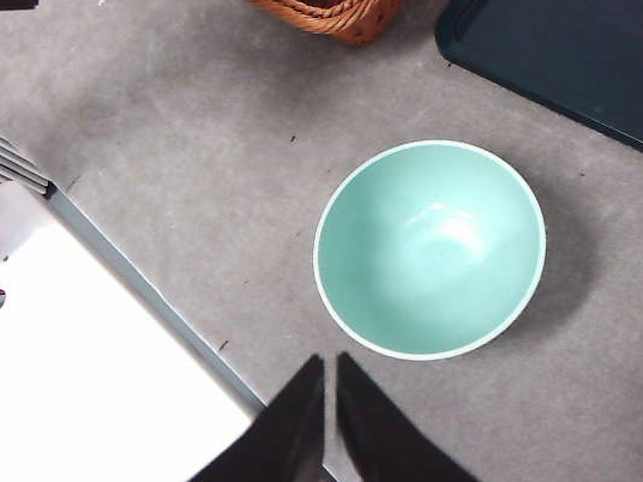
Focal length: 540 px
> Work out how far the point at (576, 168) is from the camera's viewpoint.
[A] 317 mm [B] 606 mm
[A] 317 mm
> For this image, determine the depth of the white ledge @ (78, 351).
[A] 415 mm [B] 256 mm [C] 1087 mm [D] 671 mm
[A] 415 mm
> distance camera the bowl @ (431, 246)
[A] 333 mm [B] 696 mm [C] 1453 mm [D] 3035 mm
[A] 333 mm
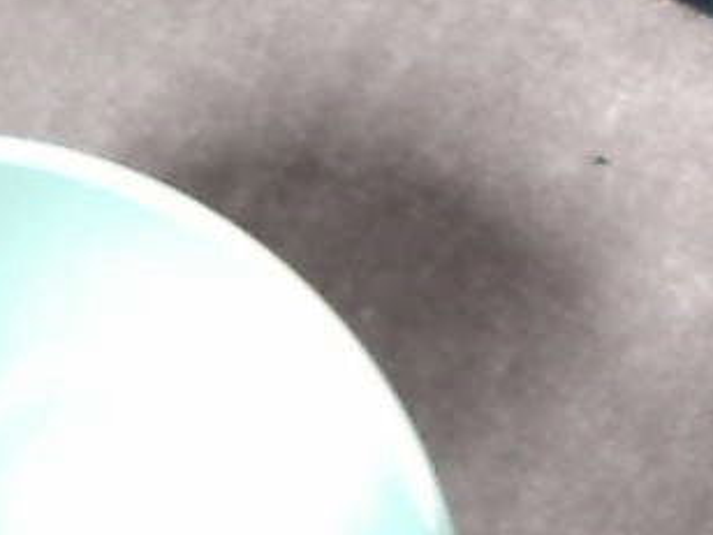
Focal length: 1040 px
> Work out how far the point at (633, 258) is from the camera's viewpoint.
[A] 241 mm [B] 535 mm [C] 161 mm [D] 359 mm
[C] 161 mm
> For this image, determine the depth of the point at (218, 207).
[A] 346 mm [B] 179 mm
[B] 179 mm
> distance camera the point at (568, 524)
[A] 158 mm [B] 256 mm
[A] 158 mm
